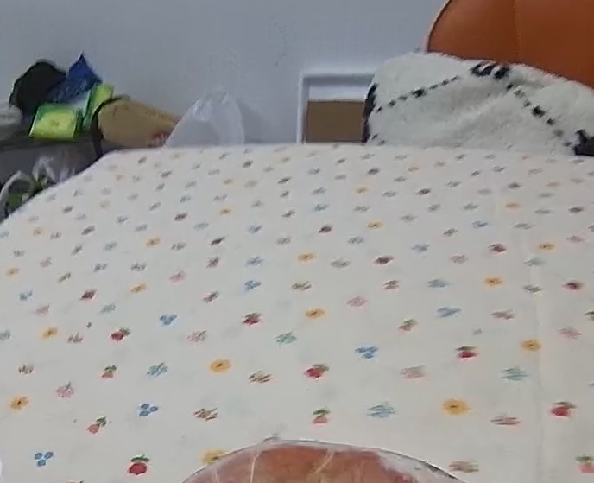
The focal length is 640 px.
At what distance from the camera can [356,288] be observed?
0.275 m

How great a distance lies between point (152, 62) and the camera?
1.732 meters

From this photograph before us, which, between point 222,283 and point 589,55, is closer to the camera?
point 222,283

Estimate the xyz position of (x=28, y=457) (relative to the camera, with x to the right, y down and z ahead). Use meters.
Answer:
(-0.093, 0.070, 0.198)

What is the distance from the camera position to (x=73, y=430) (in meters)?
0.210

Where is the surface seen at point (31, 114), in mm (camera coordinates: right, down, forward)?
(-747, -380, 1705)

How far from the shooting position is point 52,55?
1799 millimetres

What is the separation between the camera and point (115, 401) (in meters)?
0.221

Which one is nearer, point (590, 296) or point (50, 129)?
point (590, 296)

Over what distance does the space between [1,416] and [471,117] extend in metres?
0.637

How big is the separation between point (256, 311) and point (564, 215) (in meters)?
0.175

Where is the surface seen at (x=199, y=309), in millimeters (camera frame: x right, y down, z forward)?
(-41, 28, 272)

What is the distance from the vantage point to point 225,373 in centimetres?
23.0

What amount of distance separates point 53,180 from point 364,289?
5.187 feet

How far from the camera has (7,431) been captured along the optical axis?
0.693 feet

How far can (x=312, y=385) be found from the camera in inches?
8.65

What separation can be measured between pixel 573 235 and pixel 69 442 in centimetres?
25.0

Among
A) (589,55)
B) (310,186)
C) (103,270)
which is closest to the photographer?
(103,270)

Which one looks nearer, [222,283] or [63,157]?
[222,283]

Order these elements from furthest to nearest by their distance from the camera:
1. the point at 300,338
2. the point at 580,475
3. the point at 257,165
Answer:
the point at 257,165 > the point at 300,338 > the point at 580,475

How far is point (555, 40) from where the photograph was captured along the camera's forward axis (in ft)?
2.580

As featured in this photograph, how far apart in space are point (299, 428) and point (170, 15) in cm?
164.5

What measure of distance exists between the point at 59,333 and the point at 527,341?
7.62 inches
